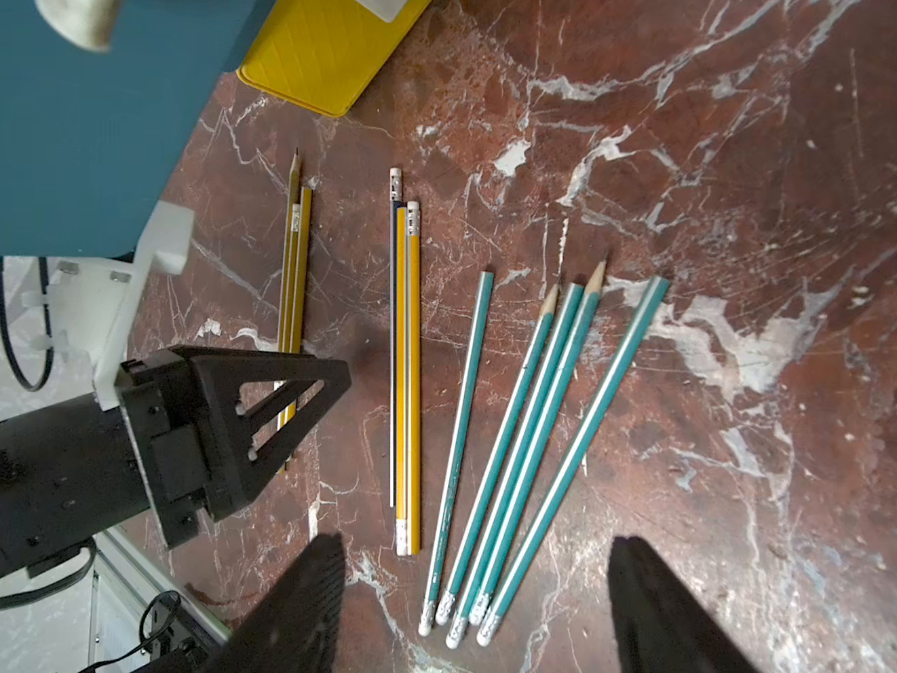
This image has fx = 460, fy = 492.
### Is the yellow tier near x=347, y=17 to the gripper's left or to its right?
My answer: left.

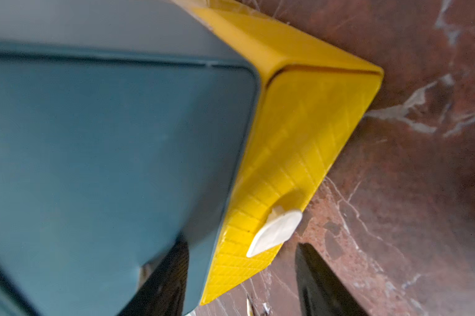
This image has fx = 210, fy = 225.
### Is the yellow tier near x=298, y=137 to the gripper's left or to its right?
My answer: right.

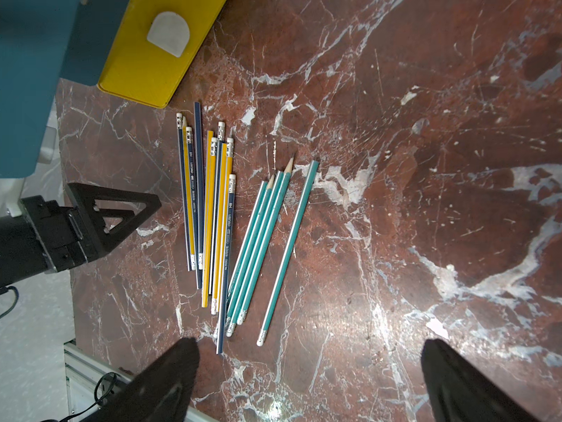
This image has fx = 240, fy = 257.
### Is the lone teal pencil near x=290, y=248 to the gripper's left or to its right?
My answer: left.

